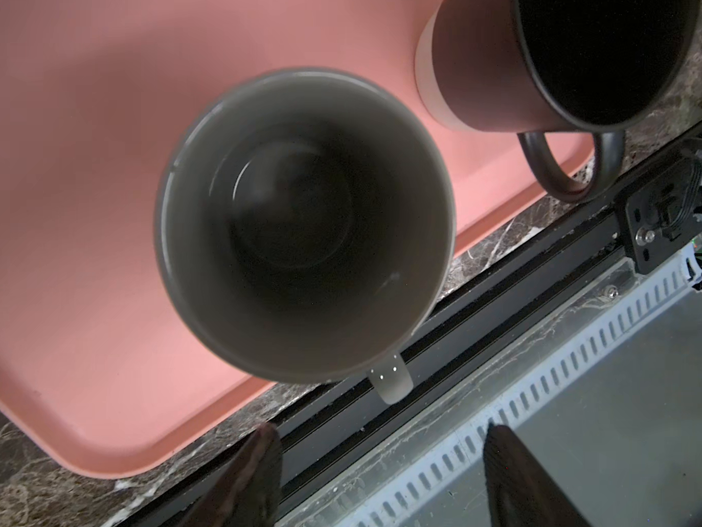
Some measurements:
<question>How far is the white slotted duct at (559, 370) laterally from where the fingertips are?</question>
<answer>5.9 inches right.</answer>
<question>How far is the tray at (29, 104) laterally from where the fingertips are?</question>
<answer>6.2 inches left.</answer>
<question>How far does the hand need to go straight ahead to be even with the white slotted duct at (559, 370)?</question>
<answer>6.0 inches.</answer>
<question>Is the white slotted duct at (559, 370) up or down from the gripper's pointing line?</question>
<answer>Down.</answer>
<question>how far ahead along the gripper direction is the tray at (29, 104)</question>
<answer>4.2 inches.</answer>
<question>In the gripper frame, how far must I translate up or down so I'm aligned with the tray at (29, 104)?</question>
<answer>2.9 inches up.</answer>
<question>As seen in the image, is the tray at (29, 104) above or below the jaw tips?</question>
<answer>Above.</answer>
